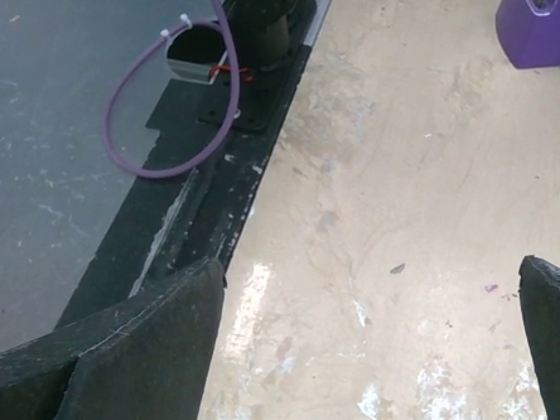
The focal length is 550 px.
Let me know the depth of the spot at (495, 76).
Roughly 21.7 in.

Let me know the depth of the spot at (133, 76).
Roughly 23.7 in.

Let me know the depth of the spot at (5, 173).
Roughly 21.7 in.

